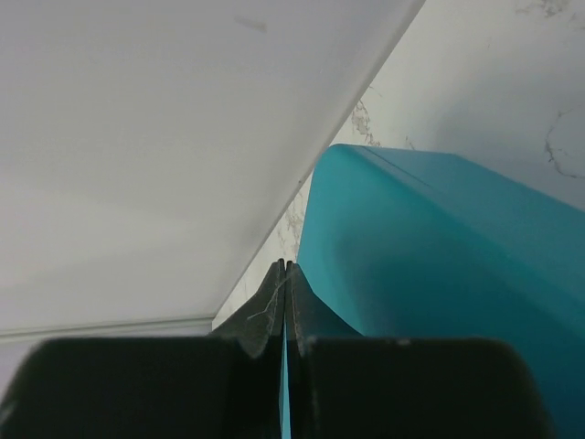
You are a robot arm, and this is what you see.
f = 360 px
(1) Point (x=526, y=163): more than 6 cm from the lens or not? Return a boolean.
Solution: True
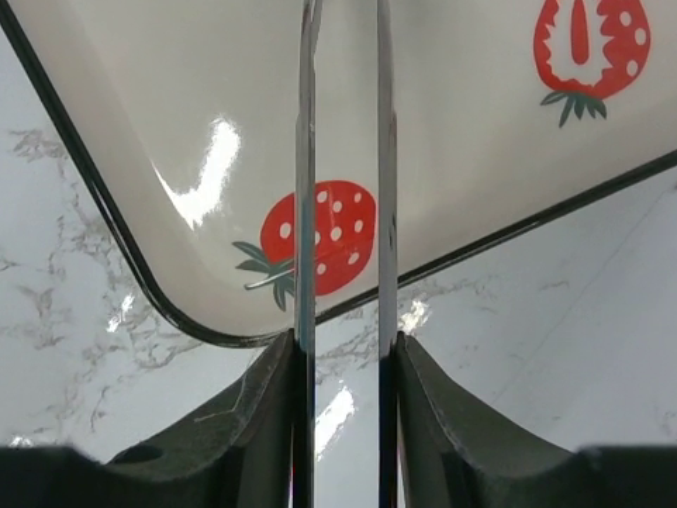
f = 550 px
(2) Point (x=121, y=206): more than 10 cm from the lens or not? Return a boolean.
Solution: True
